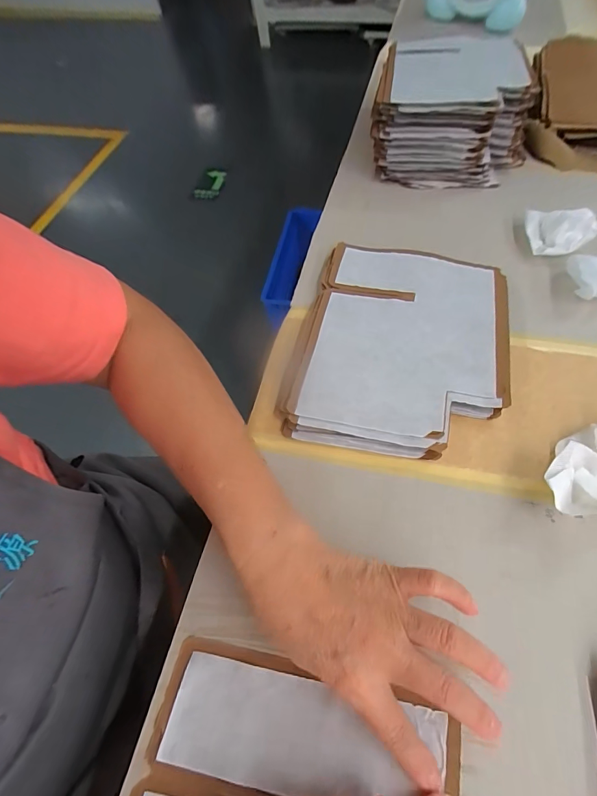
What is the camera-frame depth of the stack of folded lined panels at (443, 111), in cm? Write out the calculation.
Edge pixels: (372, 107), (531, 107)
True size across the view: about 24.6 cm
Size in pixels = 531 - 372 = 159 px
Focal length: about 380 px
Depth = focal length * true size / size in pixels = 380 * 24.6 / 159 = 58.8 cm
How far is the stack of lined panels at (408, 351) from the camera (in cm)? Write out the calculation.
Edge pixels: (277, 397), (511, 397)
True size across the view: about 24.1 cm
Size in pixels = 511 - 277 = 234 px
Depth = focal length * true size / size in pixels = 380 * 24.1 / 234 = 39.1 cm
